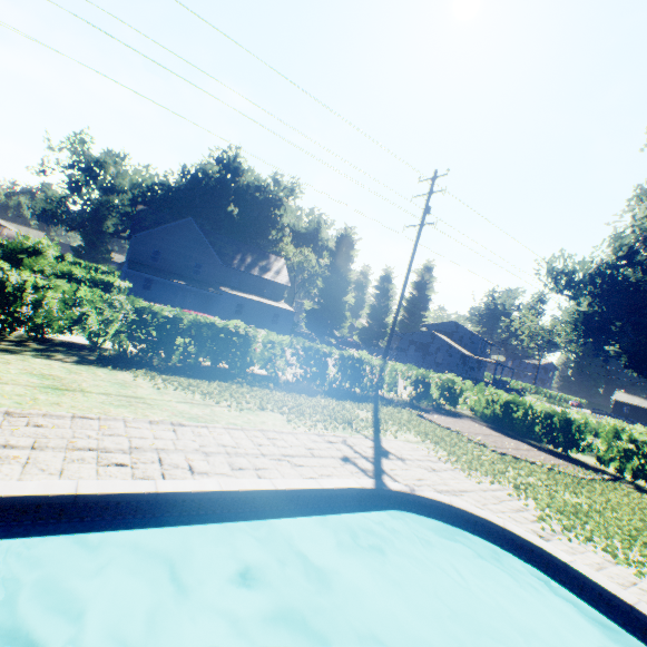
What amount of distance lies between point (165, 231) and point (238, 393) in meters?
39.7

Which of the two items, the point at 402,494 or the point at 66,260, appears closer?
the point at 402,494

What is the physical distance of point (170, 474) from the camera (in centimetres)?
504

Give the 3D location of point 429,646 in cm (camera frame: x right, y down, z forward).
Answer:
(195, 593, 648)

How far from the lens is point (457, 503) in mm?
6588

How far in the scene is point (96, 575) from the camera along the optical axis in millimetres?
4311

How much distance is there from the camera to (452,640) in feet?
20.8

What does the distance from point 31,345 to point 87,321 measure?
1.38 metres

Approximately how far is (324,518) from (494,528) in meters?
3.08

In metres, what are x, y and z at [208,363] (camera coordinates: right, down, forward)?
(-4.24, 1.49, 13.36)

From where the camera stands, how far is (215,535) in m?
5.01

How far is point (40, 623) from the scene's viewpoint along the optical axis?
409 centimetres

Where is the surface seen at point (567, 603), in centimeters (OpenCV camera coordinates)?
(376, 431, 537)

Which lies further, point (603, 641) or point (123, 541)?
point (603, 641)

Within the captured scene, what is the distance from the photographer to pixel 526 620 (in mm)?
5747

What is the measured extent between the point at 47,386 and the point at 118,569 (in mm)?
4293

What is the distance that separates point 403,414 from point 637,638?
9.32 meters

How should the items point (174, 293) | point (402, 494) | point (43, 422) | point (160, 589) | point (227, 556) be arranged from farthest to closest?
point (174, 293), point (402, 494), point (43, 422), point (227, 556), point (160, 589)

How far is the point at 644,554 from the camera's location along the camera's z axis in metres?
6.54

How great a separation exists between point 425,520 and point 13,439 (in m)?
6.66

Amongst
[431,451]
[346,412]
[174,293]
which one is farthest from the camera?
[174,293]

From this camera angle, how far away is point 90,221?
260 ft

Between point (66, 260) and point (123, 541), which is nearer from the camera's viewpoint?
point (123, 541)
